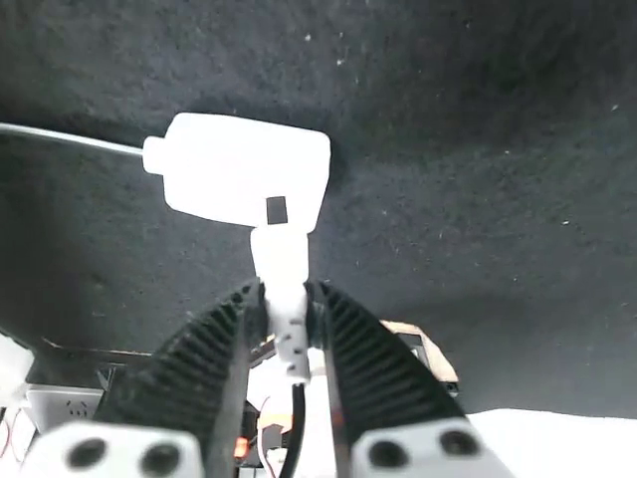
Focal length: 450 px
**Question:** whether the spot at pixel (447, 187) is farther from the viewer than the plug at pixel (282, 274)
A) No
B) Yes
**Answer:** B

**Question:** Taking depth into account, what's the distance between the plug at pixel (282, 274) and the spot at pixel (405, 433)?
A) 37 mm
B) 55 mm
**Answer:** B

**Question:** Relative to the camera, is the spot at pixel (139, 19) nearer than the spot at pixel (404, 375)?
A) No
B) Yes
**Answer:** A

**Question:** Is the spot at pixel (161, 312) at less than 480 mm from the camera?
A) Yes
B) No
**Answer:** A

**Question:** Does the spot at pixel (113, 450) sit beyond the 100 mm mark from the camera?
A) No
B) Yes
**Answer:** A

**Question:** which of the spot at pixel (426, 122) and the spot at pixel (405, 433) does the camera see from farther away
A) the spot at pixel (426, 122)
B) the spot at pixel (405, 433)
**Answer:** A

